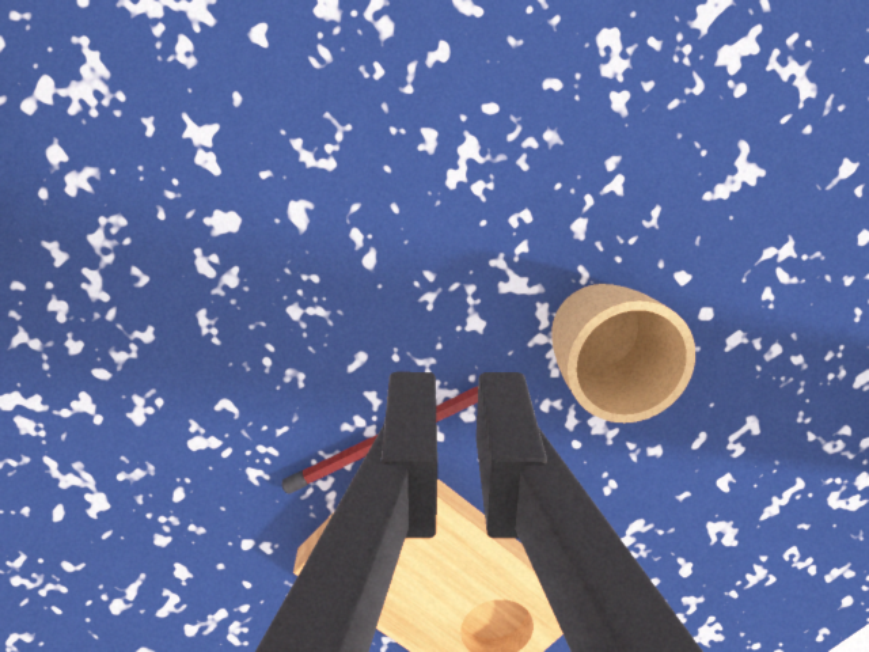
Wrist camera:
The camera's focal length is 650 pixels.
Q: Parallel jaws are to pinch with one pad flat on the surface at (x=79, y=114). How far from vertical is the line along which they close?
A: About 0 degrees.
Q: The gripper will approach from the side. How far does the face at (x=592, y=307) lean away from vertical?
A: About 1 degree.
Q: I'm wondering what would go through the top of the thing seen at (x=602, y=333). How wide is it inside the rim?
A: About 1.7 in.
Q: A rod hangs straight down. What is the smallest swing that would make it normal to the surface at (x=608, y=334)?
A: About 0 degrees.
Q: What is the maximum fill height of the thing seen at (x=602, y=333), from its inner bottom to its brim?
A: About 1.5 in.
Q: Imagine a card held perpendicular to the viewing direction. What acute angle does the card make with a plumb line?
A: About 71 degrees.
